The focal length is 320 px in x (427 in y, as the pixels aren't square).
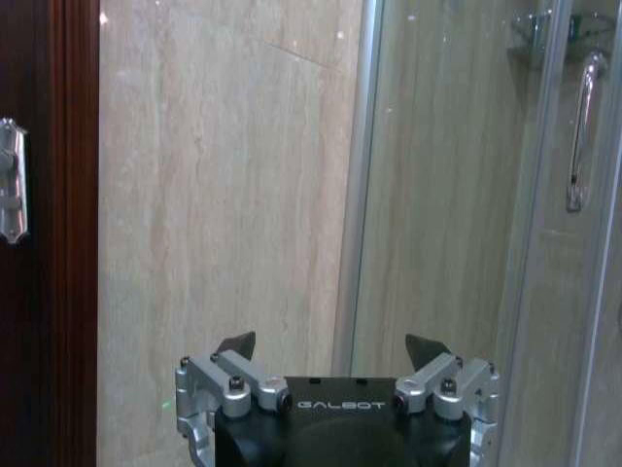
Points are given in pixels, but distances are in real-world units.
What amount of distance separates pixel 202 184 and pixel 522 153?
0.536m

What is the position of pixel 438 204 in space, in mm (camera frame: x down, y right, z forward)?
(-45, 233, 607)

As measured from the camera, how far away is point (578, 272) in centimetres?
44.5

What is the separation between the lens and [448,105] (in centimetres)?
59.8

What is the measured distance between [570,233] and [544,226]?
3.0cm

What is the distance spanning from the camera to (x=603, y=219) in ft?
1.414

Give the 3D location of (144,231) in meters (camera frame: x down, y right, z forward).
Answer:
(-0.006, -0.295, 0.543)

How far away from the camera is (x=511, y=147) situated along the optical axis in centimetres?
50.3

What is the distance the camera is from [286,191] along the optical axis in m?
0.684

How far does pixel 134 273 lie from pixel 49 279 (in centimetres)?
11.3

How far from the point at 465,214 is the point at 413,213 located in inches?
4.36

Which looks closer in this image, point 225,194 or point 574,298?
point 574,298

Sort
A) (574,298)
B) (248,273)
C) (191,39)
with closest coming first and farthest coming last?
(574,298) → (191,39) → (248,273)

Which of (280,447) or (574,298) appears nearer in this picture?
(280,447)

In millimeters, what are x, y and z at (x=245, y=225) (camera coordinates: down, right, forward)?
(-16, -143, 642)

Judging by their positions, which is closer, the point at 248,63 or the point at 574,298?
the point at 574,298

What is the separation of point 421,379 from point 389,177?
23.83 inches

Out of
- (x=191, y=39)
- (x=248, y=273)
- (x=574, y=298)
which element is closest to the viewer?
(x=574, y=298)

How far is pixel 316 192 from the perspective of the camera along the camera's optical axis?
72.6cm

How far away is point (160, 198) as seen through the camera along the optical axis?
55.2 centimetres

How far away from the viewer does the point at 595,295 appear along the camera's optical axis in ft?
1.429

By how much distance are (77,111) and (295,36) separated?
1.318 ft

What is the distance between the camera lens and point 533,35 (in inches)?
19.03
